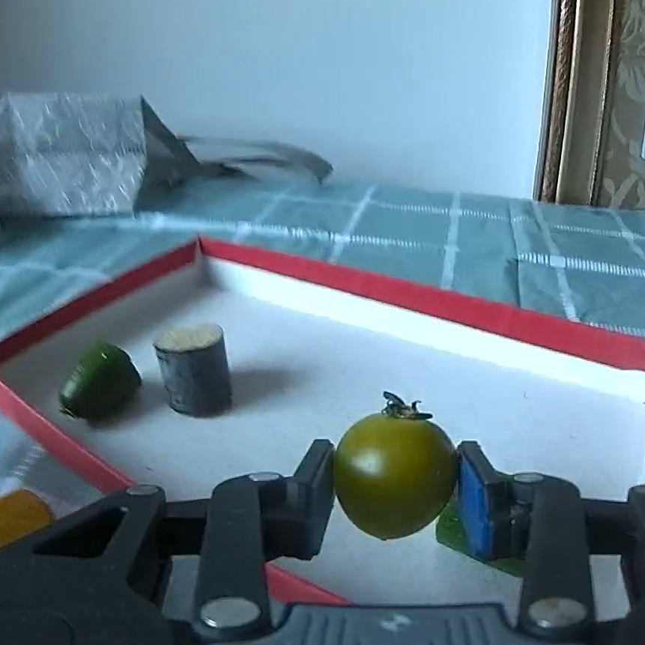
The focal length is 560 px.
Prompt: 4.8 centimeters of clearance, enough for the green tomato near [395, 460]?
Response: Yes.

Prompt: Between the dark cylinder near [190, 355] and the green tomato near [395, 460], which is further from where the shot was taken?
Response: dark cylinder

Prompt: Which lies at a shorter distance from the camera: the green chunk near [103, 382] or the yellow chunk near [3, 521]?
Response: yellow chunk

